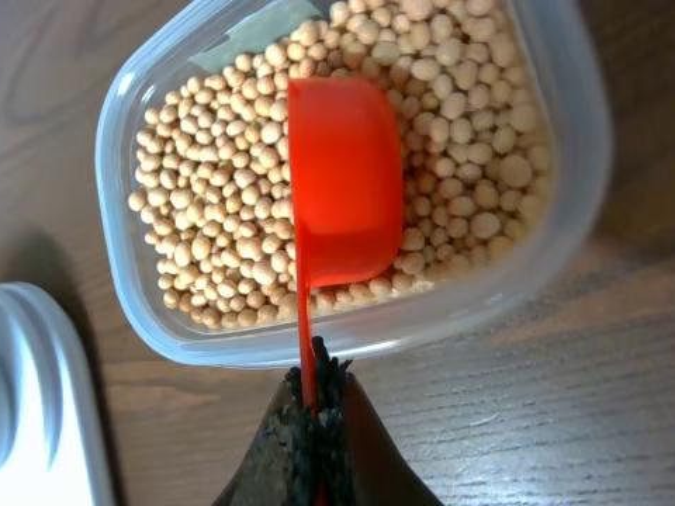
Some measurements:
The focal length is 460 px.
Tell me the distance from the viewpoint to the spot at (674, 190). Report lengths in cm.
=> 15
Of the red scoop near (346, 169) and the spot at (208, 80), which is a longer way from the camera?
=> spot at (208, 80)
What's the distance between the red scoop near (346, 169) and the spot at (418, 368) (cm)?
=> 10
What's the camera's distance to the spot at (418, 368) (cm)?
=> 19
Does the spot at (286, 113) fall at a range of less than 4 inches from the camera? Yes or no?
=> no
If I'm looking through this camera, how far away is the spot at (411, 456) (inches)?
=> 7
